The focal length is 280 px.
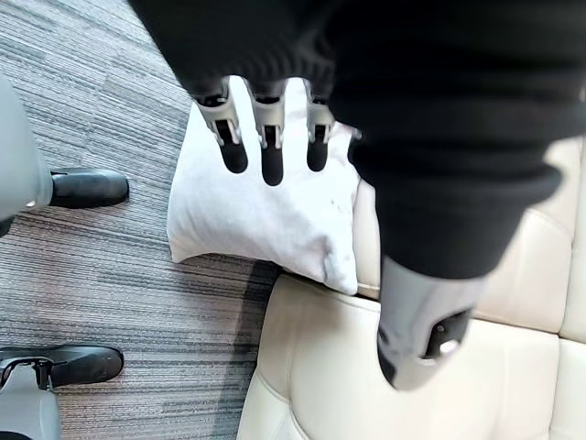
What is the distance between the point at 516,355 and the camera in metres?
0.485

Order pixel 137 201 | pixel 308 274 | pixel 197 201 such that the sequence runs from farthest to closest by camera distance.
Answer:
pixel 137 201
pixel 197 201
pixel 308 274

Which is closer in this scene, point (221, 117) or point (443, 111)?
point (443, 111)

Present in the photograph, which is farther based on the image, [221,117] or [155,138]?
[155,138]

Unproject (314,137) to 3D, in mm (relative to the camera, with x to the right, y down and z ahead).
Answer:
(8, -53, 163)

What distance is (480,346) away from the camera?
415mm

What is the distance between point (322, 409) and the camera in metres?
0.373

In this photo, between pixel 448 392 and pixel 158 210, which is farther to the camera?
pixel 158 210

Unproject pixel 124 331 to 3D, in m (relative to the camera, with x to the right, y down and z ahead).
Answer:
(-0.333, 0.194, 0.521)

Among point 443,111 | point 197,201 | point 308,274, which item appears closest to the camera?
point 443,111

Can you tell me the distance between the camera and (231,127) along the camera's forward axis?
0.145 m

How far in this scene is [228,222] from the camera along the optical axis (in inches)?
14.73

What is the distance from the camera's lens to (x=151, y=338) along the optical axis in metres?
0.543

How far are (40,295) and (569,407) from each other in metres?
1.077

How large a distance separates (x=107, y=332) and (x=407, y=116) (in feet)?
2.062

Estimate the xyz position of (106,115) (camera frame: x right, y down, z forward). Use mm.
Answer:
(-358, -205, 511)

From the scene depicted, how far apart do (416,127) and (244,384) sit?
0.711 meters

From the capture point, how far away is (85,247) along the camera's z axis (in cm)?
49.4

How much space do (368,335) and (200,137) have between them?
40.0 cm

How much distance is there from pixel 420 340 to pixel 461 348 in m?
0.392

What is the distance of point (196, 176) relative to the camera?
0.437 meters

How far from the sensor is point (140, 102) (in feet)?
1.762

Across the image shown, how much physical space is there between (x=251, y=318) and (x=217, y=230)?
1.060ft
